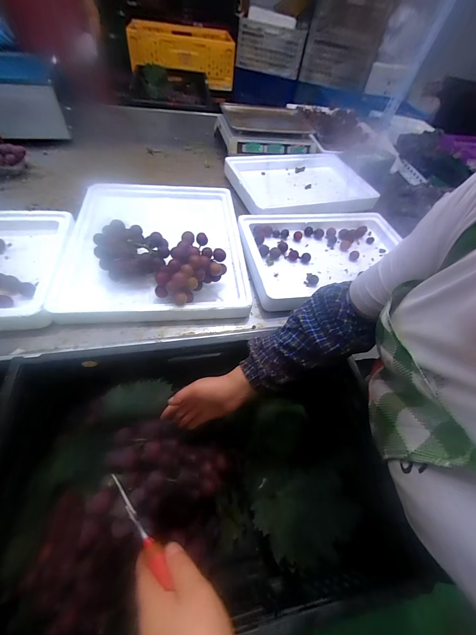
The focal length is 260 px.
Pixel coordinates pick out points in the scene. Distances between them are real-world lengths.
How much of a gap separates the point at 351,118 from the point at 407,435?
1.333 meters

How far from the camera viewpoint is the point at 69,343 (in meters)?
0.477

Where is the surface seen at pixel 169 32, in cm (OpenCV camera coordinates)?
(-35.5, -146.8, 134.2)

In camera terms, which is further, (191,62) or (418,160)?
(191,62)

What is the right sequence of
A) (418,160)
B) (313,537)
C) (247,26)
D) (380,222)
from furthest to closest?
(247,26), (418,160), (380,222), (313,537)

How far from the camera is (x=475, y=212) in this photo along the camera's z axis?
8.36 inches

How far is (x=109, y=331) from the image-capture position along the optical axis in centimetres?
49.7

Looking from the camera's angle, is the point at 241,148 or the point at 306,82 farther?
the point at 306,82

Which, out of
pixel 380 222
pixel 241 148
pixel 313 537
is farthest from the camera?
pixel 241 148

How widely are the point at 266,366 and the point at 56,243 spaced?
0.531 m

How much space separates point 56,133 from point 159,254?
0.740 metres

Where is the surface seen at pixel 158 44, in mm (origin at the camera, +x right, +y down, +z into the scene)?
(-400, -1372, 1305)

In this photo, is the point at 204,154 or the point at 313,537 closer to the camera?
the point at 313,537

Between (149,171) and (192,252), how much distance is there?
56.7cm

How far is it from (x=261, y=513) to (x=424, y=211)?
0.961 metres

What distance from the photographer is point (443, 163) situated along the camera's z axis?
91.3 centimetres

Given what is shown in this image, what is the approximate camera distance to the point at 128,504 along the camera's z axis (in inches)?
12.27

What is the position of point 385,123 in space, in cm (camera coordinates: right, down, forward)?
(65.7, -86.5, 116.2)

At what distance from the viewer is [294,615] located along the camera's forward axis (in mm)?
298

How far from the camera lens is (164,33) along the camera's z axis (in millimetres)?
1336

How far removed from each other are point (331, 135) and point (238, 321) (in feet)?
3.042

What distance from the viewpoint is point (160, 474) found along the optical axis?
1.150 ft

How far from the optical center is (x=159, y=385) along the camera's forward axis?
49.7 centimetres
